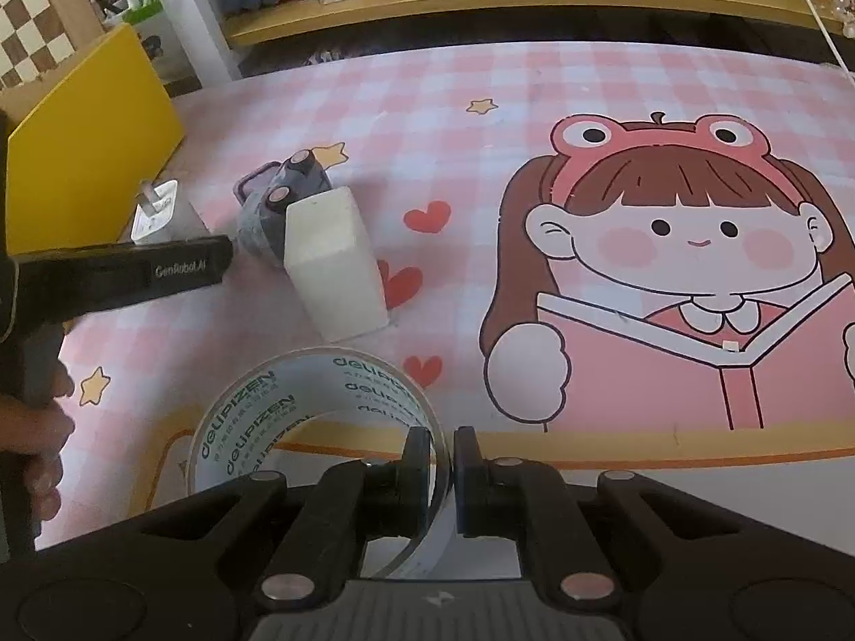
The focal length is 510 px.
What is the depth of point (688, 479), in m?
0.162
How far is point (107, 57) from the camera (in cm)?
28.1
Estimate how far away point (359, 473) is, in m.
0.093
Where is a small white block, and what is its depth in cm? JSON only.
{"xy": [331, 266], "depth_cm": 19.1}
